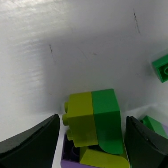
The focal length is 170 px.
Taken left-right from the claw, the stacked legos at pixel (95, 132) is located 0.3 cm to the right.
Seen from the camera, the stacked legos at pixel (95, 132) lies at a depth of 13.0 cm.
